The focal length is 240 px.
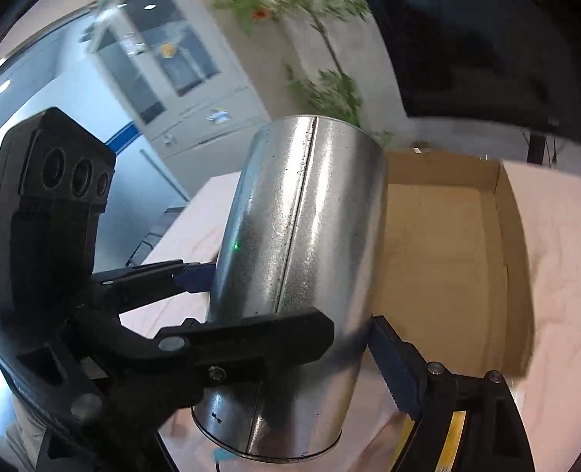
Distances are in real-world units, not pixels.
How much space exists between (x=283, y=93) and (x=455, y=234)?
2.835 ft

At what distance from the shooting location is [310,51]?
822 mm

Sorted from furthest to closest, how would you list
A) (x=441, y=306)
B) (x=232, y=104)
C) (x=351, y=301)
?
1. (x=232, y=104)
2. (x=441, y=306)
3. (x=351, y=301)

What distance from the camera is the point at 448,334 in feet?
0.663

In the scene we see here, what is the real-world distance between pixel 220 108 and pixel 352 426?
39.64 inches

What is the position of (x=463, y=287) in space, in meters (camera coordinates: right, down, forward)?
(0.211, 0.058, 0.228)

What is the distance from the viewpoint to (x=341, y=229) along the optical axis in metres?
0.093

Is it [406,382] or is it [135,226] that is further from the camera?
[135,226]

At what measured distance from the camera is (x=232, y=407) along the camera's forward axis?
7.6 cm

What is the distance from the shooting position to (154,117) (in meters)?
0.966

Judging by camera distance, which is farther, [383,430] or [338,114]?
[338,114]

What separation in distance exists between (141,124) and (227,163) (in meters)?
0.634

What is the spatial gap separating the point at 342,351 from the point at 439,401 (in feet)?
0.149

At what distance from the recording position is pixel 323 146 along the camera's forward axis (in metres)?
0.100

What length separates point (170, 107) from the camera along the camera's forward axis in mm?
885

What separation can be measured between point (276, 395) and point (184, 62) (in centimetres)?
104.1

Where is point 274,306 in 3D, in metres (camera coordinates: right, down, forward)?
(-0.006, 0.026, 0.084)

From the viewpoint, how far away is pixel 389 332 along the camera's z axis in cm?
8.9

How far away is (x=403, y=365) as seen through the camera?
0.069m

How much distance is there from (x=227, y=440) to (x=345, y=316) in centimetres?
7.6

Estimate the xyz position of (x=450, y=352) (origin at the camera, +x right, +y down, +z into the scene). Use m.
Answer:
(0.174, 0.120, 0.188)

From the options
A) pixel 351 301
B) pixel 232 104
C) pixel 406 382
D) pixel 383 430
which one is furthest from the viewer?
pixel 232 104
